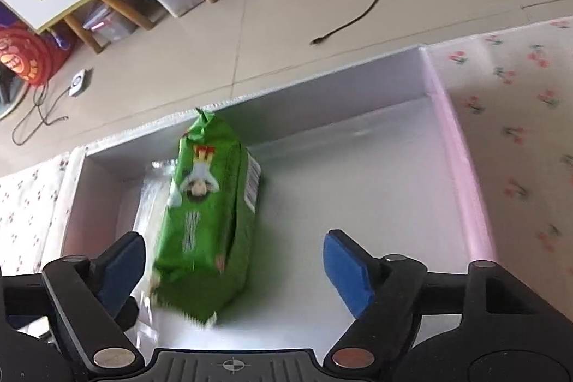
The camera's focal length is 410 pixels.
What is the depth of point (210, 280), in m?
0.196
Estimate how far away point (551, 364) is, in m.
0.043
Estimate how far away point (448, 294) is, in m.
0.077
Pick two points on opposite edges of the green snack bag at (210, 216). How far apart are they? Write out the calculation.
Physical size ≈ 10.9 cm
Edges: (188, 318), (231, 127)
Apparent size = √((231 - 188)² + (318 - 127)²) = 196 px
